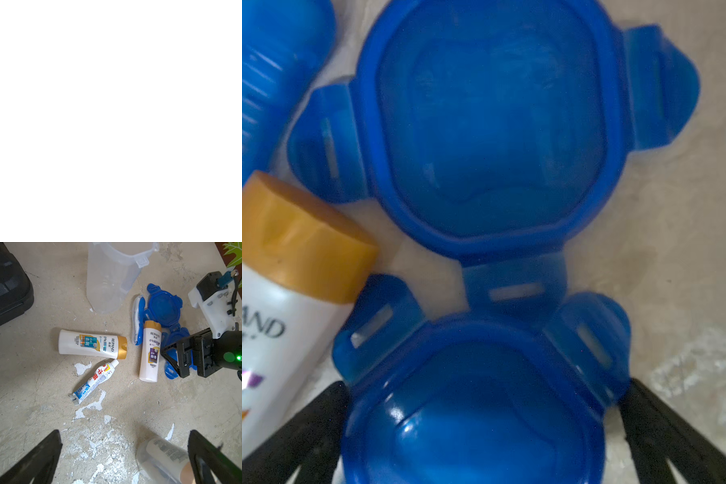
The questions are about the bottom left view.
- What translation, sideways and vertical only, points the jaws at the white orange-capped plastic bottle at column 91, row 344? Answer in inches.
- Left 2.2 in, up 0.3 in
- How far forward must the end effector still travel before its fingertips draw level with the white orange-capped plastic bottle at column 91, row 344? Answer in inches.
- 6.2 in
